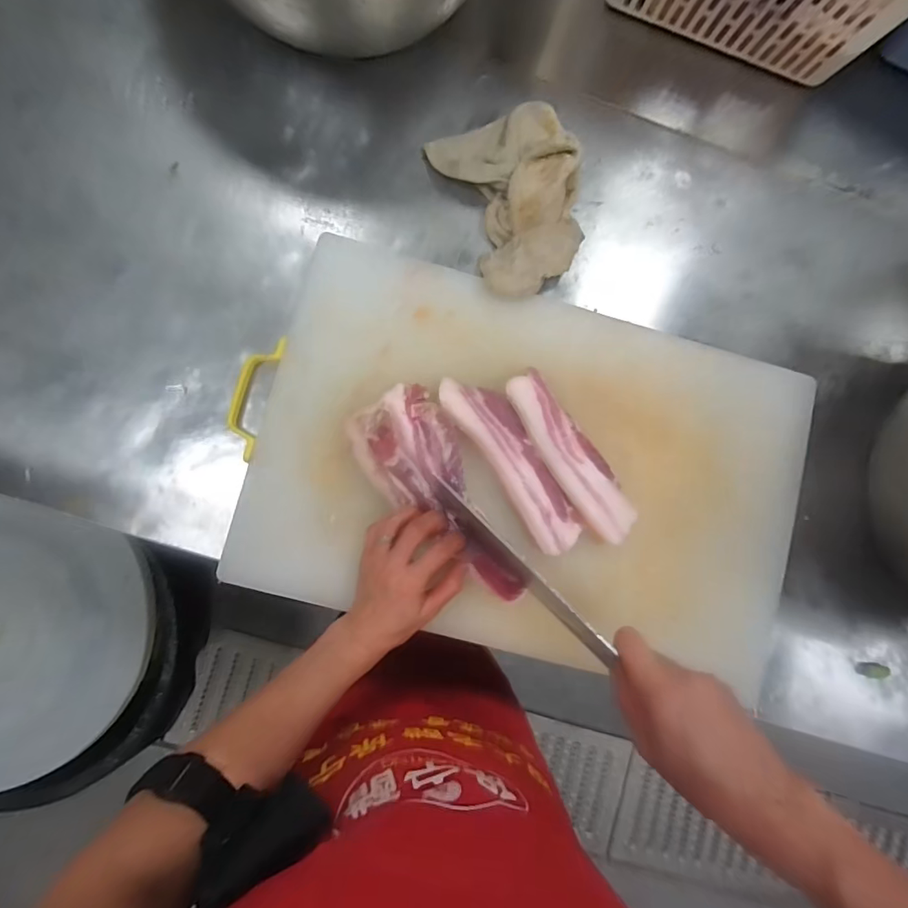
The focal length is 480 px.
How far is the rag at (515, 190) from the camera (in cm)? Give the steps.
Endpoints: (489, 123), (560, 276)
Physical size ≈ 17.5 cm
Size in the image = √((560 - 489)² + (276 - 123)²) = 169 px
Depth = focal length × physical size / size in the image = 480 × 17.5 / 169 = 49.7 cm
